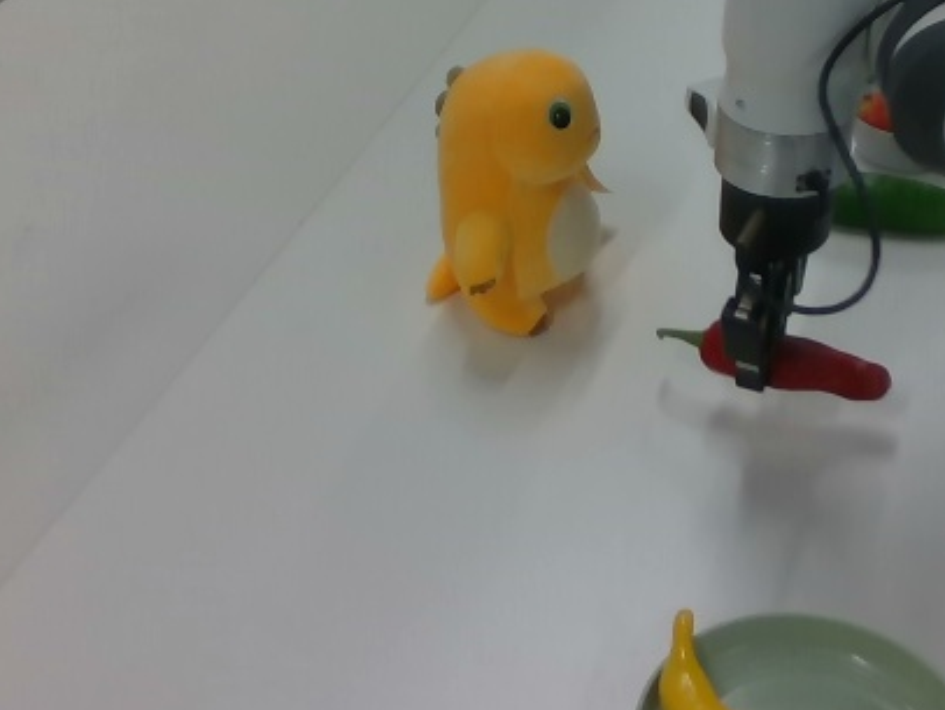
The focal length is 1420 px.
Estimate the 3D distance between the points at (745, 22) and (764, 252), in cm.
16.7
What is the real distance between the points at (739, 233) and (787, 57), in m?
0.144
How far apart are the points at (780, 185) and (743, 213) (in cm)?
4.1
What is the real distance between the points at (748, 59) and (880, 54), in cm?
7.7
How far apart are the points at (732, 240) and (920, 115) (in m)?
0.193
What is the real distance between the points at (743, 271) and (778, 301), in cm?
4.0
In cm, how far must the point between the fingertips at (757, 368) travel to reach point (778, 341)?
2.6
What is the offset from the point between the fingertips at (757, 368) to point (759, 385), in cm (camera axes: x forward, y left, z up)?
-2.5, 0.3, -1.0
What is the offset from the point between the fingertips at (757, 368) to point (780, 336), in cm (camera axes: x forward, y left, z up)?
-0.3, -1.6, 2.4
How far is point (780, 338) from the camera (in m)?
1.042
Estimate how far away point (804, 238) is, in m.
0.928
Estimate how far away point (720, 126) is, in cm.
90.4
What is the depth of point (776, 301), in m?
0.971
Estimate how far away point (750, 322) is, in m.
0.936
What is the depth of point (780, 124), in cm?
86.6
